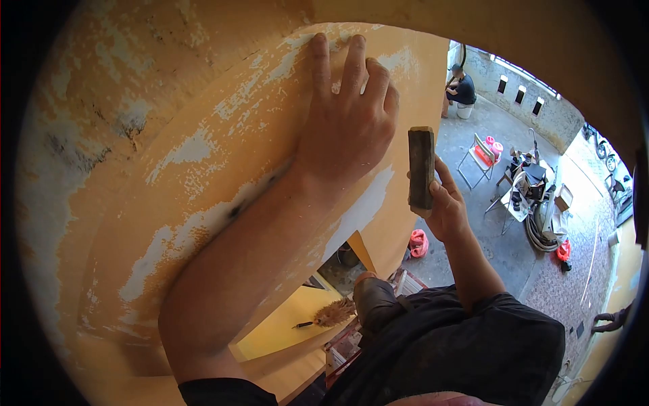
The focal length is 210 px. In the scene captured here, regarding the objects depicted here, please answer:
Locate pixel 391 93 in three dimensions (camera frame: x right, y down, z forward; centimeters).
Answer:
(5.5, -9.7, 17.1)

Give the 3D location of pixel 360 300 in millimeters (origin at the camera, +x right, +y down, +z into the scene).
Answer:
(104, 375, 693)

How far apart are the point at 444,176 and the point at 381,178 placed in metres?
0.120

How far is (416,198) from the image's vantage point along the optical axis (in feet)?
0.972

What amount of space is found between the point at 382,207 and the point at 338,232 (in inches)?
5.75

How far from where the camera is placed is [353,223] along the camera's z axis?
1.352ft

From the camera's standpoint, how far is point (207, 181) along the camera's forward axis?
14.4 centimetres

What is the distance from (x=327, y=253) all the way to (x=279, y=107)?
0.307m

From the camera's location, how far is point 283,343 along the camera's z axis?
0.554m

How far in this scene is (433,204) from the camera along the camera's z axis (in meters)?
0.298

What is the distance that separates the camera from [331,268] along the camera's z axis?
103.35 inches

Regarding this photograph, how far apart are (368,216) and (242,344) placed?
0.448 metres

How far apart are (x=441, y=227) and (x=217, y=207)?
32.2cm

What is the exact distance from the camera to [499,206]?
7.537ft

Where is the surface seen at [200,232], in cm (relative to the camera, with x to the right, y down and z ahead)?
(-12.1, 3.2, 16.1)

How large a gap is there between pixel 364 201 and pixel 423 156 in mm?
147

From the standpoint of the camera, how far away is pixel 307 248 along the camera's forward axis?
0.333 meters

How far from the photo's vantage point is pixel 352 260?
256.8cm
